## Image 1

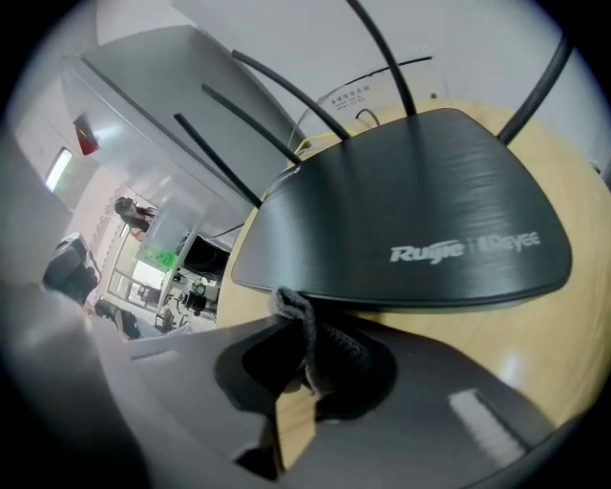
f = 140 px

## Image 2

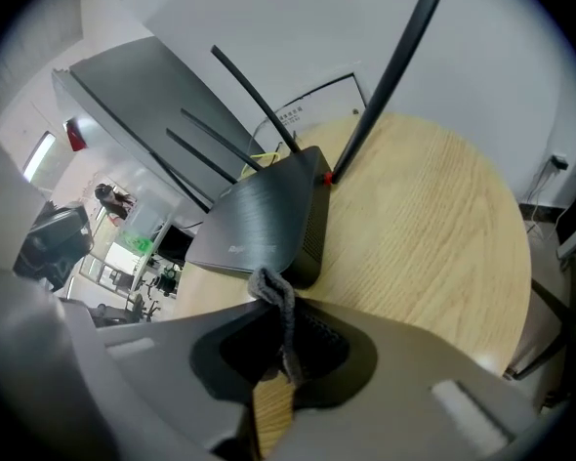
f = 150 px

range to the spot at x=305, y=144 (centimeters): 30.9
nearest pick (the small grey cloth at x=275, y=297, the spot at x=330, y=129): small grey cloth at x=275, y=297
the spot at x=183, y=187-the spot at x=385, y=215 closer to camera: spot at x=385, y=215
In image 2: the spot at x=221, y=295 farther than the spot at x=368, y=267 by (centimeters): 8.7
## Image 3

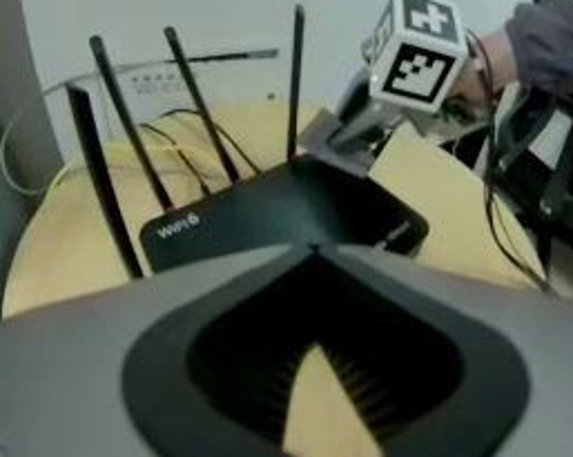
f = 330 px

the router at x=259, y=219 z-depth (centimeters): 34.2
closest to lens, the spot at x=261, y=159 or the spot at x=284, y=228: spot at x=284, y=228
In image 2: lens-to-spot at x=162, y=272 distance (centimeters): 70.3
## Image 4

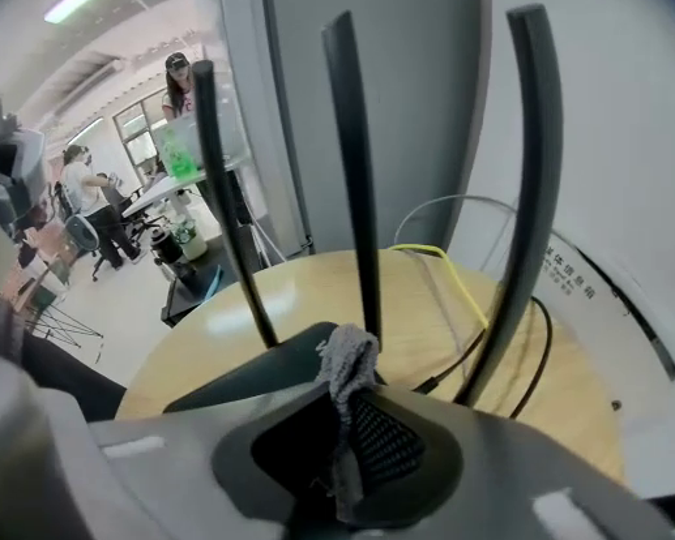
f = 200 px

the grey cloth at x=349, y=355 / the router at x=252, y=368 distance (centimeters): 8.5
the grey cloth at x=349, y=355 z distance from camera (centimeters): 9.6
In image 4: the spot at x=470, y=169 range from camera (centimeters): 45.5
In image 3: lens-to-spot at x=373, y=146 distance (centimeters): 36.8
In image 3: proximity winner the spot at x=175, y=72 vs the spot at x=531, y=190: spot at x=175, y=72
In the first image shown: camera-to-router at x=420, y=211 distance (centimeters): 6.0
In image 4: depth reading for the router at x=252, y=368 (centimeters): 13.2
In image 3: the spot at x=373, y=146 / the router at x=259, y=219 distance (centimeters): 15.2
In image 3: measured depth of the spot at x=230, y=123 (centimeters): 51.7
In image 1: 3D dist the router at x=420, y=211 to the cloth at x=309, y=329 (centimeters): 10.2
